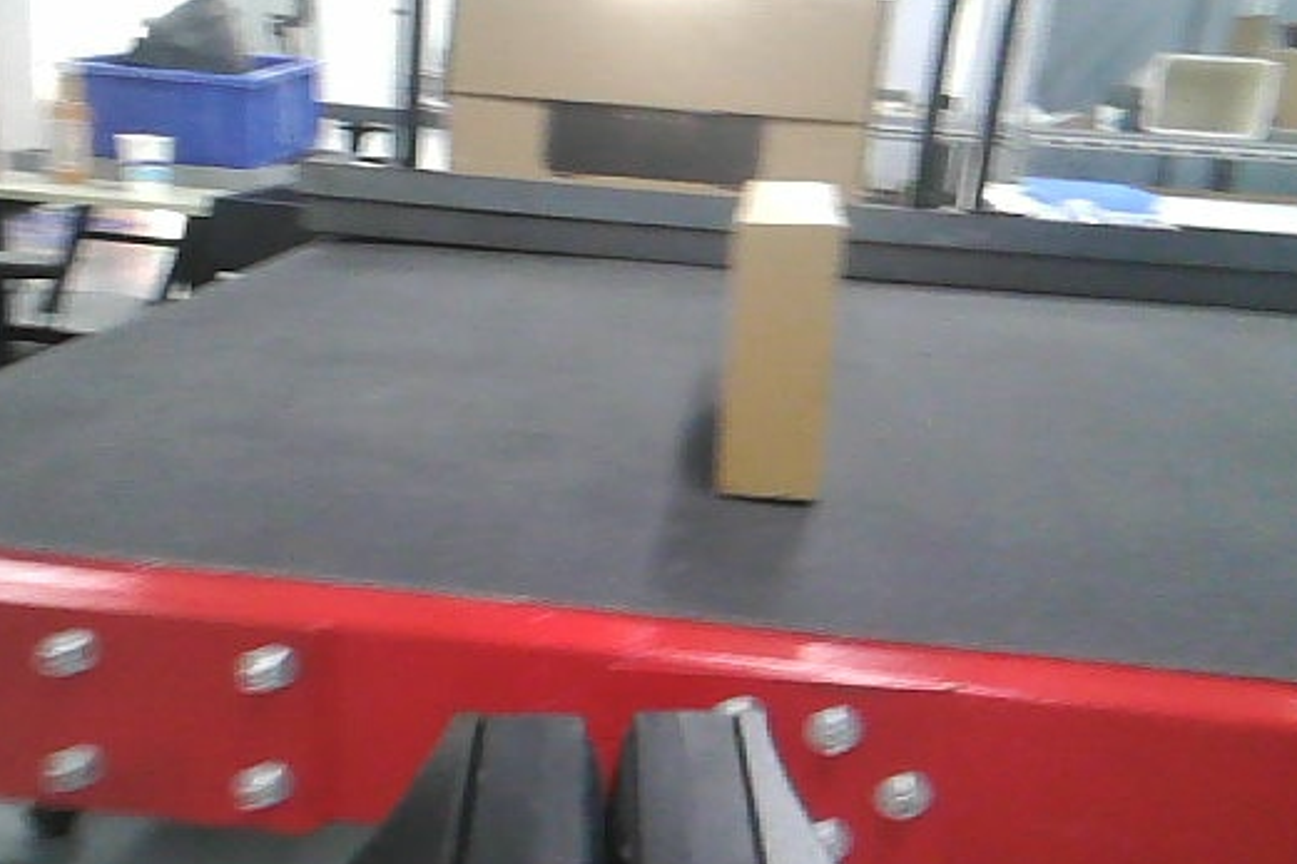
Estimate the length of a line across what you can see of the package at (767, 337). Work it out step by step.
Real span ≈ 4.9 cm
Opposite edges: (726, 334), (833, 343)
Span in pixels = √((833 - 726)² + (343 - 334)²) = 107 px
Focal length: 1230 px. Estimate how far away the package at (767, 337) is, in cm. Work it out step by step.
Depth = focal length · real span / span in pixels = 1230 · 4.9 / 107 = 56.3 cm
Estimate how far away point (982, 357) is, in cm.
99.1
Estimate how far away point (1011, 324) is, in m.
1.125
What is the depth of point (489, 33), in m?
1.228
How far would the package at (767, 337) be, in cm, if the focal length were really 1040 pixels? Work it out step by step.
Depth = focal length · real span / span in pixels = 1040 · 4.9 / 107 = 47.6 cm
